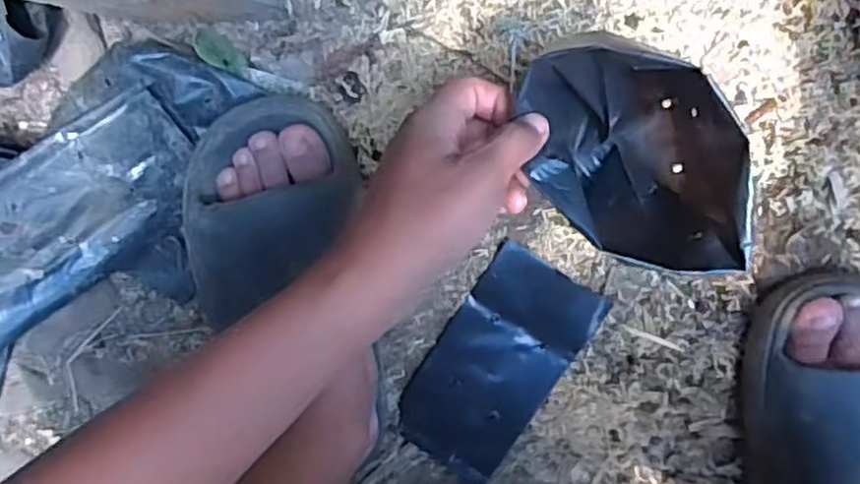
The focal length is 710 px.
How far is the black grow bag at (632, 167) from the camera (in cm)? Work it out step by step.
Edge pixels: (632, 40), (632, 264)
Real size ≈ 12.3 cm
Size in the image = 264 − 40 = 224 px
Distance = focal length × real size / size in the image = 710 × 12.3 / 224 = 39.0 cm
